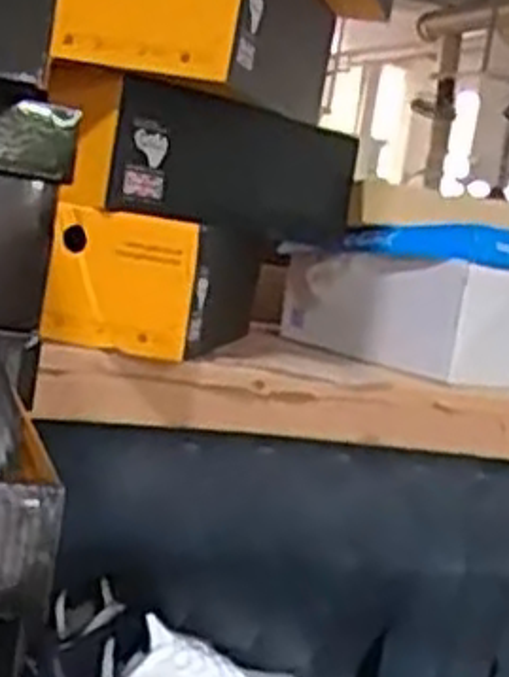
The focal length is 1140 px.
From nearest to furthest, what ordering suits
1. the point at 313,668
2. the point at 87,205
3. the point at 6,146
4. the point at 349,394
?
the point at 6,146 < the point at 87,205 < the point at 349,394 < the point at 313,668

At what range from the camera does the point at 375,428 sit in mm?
964

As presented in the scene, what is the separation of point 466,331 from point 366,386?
0.130 meters

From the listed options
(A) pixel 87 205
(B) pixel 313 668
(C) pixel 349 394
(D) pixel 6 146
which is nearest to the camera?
(D) pixel 6 146

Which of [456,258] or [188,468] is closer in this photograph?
[188,468]

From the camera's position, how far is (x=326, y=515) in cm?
96.7

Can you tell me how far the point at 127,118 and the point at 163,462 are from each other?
0.271 metres

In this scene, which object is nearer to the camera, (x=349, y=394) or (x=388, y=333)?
(x=349, y=394)

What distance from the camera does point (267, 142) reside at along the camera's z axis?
984mm

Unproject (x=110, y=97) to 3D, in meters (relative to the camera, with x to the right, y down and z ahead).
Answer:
(-0.108, -0.181, 0.840)

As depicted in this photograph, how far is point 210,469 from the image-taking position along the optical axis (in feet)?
3.026

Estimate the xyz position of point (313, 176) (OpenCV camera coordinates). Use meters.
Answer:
(0.054, -0.149, 1.040)

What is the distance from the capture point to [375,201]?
113.8cm

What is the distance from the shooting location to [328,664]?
1.062m

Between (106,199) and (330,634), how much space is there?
43.6 centimetres

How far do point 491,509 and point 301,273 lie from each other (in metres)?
0.294

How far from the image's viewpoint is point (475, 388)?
1046 millimetres

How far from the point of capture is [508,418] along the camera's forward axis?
3.315 ft

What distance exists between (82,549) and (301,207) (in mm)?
366

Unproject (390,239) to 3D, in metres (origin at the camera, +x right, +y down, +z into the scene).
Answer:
(0.129, -0.095, 1.076)

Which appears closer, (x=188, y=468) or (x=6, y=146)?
(x=6, y=146)

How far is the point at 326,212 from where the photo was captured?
1.075 metres

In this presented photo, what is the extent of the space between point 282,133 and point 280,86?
85mm
